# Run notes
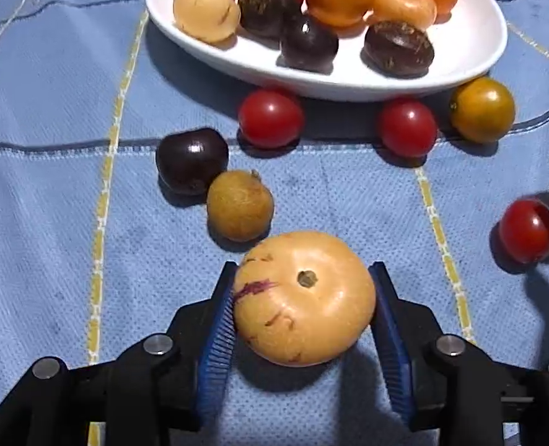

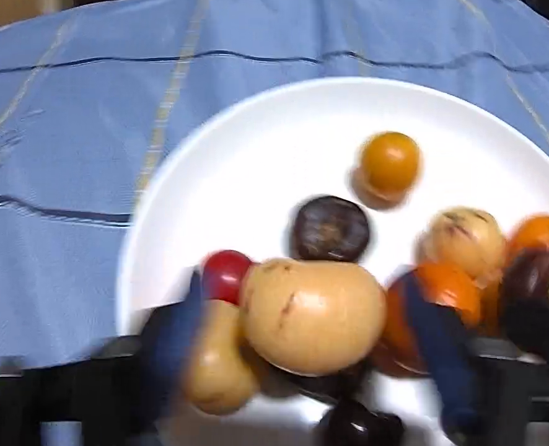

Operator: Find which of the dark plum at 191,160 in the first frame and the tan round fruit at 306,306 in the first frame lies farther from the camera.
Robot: The dark plum is the farther one.
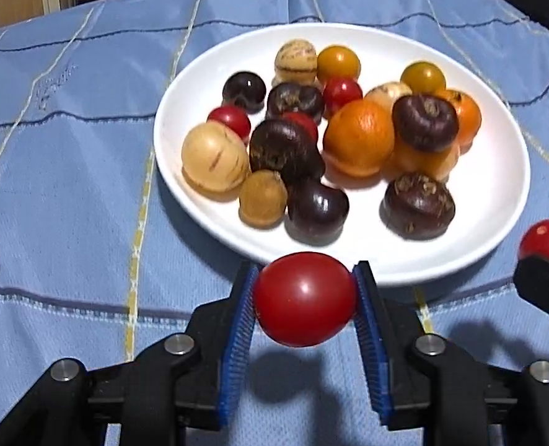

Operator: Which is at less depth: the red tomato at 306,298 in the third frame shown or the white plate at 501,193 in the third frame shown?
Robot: The red tomato is the nearer one.
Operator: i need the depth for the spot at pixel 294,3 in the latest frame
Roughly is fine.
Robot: I'd estimate 401 millimetres.
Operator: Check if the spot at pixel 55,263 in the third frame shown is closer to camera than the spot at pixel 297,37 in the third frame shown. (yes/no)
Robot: yes
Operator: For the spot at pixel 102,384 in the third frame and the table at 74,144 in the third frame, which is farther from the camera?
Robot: The table at 74,144 in the third frame, it's more distant.
